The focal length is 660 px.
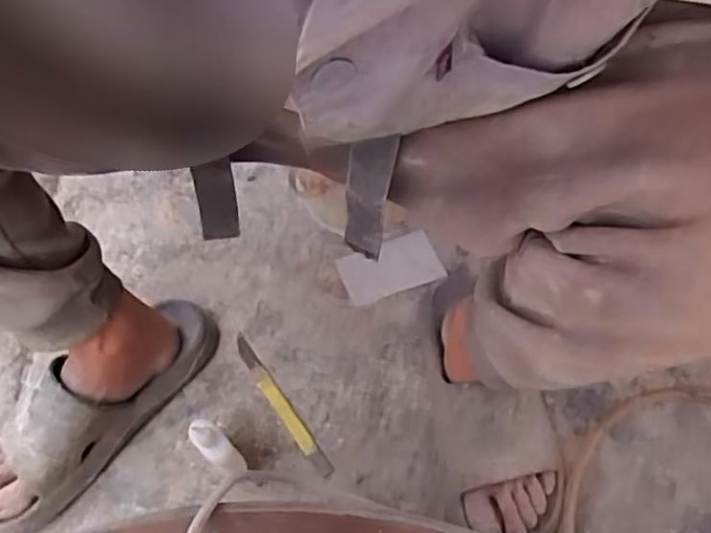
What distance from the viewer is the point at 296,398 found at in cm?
69.1

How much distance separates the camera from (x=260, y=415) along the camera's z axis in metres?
0.685

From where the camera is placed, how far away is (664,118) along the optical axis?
264 mm

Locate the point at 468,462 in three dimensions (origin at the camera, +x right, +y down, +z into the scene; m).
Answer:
(0.100, 0.174, 0.584)

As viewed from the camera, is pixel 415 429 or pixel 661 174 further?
pixel 415 429

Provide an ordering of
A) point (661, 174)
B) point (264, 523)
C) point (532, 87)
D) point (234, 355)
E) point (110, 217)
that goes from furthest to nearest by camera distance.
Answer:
point (110, 217) → point (234, 355) → point (264, 523) → point (532, 87) → point (661, 174)

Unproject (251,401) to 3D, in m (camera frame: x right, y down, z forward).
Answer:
(-0.109, 0.142, 0.692)

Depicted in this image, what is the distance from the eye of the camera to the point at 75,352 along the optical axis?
0.600 m

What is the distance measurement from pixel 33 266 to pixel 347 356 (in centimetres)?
33.0

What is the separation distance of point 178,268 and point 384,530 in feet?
1.561

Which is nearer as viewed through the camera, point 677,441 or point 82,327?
point 82,327

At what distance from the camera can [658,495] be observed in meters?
0.633

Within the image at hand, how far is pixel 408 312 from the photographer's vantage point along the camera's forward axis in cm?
73.9

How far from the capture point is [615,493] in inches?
24.96

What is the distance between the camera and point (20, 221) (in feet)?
1.598

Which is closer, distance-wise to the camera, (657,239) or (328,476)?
(657,239)

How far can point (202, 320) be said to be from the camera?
28.26 inches

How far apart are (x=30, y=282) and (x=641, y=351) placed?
1.400 feet

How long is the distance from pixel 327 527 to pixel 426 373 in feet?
0.985

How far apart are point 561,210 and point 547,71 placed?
0.215 ft

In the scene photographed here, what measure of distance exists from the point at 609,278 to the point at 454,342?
1.012 ft

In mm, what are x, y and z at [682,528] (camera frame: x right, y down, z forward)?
(306, 245, 616)

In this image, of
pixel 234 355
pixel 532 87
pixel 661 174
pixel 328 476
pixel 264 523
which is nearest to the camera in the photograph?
pixel 661 174
